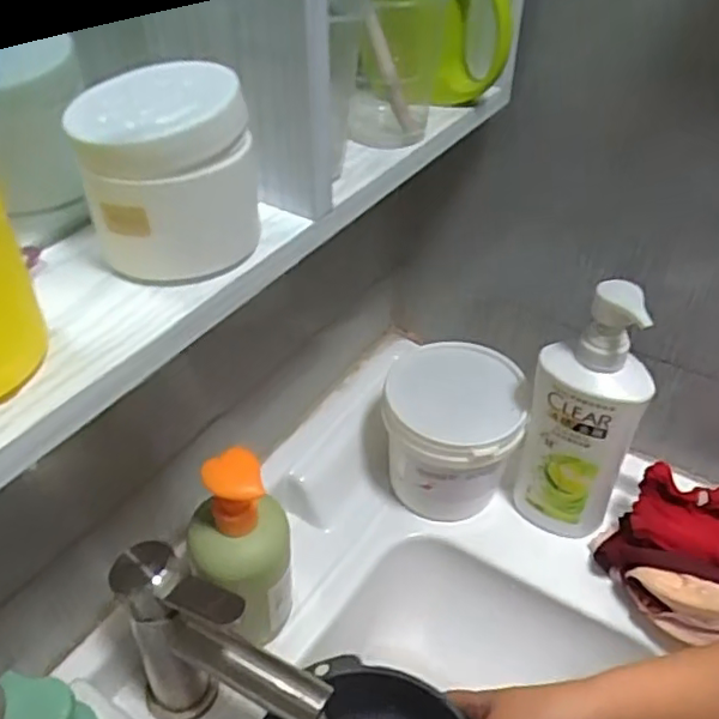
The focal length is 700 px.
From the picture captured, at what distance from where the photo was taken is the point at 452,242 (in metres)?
0.703

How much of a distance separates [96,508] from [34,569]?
0.055 m

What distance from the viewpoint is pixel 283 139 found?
347 millimetres

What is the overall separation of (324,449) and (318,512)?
6.1 centimetres

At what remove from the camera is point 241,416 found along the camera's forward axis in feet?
2.389

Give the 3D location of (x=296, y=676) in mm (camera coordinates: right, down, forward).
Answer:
(-38, 193, 429)

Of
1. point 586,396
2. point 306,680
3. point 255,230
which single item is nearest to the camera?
point 255,230

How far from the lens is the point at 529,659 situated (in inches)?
25.22

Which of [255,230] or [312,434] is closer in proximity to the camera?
[255,230]

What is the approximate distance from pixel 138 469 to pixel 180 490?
70 mm

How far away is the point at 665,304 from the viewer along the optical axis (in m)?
0.606

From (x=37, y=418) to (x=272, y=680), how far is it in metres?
0.248

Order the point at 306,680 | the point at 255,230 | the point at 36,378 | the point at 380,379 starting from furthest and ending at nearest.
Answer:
the point at 380,379 → the point at 306,680 → the point at 255,230 → the point at 36,378

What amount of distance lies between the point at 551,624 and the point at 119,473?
1.313ft

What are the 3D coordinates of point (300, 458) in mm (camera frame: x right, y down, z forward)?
(-55, 91, 647)

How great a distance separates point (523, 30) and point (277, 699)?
1.555 ft

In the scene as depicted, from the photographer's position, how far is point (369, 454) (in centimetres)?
68.5

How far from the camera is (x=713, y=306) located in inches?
22.54

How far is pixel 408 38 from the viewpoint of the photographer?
45.5 centimetres

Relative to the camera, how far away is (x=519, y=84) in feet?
1.780

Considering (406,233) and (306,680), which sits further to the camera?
(406,233)

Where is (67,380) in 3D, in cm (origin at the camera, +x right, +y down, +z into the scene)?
(-11.9, 0.9, 28.7)

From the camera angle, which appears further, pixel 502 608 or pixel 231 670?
pixel 502 608
